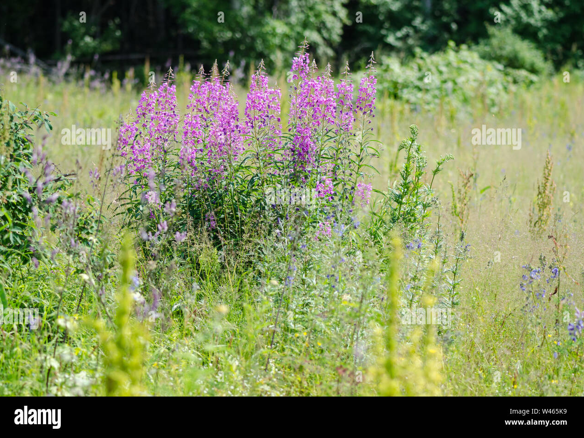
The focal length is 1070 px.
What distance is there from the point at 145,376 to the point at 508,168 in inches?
364

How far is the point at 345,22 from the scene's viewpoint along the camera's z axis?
112ft

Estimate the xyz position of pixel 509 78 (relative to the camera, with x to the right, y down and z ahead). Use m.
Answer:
(4.77, -3.08, 23.57)

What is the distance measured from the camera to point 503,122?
1911 cm

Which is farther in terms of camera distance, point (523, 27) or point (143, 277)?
point (523, 27)

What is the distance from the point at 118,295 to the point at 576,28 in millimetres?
31965

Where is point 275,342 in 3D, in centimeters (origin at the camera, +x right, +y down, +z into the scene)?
(-9, 71, 617)

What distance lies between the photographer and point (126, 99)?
71.1 feet

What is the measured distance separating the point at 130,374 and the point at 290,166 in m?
4.05

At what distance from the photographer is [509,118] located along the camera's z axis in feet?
65.4

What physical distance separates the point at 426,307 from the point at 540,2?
30508 millimetres

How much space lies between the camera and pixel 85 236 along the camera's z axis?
640 cm

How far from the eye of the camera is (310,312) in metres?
6.29

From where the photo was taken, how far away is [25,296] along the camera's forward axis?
6217mm

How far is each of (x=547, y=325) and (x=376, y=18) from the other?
102 feet

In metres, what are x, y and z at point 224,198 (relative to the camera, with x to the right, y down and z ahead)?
(-0.48, -0.15, 7.67)

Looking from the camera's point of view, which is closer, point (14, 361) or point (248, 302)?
point (14, 361)

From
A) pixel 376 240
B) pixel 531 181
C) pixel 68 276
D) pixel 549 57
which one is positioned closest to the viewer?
pixel 68 276

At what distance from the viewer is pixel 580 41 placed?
36.4 meters

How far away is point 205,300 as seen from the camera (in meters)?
6.94

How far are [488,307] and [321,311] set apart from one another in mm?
1526

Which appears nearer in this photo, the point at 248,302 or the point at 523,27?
the point at 248,302

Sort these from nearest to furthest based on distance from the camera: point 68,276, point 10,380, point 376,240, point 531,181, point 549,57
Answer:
point 10,380 → point 68,276 → point 376,240 → point 531,181 → point 549,57
